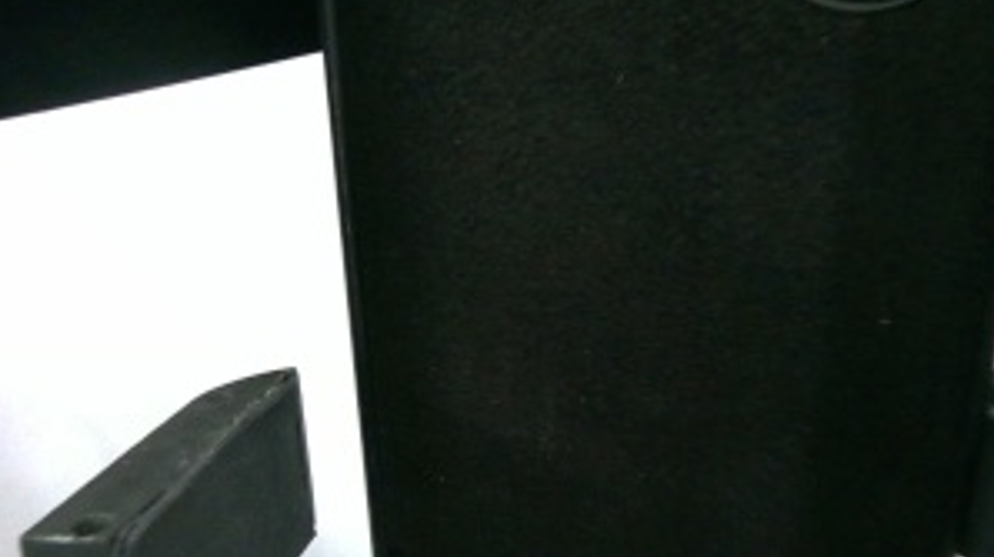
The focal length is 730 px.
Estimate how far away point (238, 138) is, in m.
0.34
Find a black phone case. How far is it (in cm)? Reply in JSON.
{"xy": [688, 151], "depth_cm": 7.0}
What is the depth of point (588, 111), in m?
0.07
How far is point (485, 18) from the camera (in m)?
0.07
